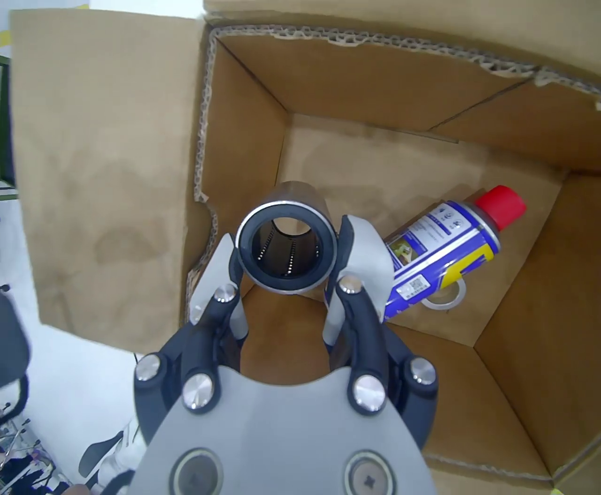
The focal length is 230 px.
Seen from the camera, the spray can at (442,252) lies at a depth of 184 mm.
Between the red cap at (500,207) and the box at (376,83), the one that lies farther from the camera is the red cap.
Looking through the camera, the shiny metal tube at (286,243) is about 152 mm away.
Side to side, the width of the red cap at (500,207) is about 31 mm.
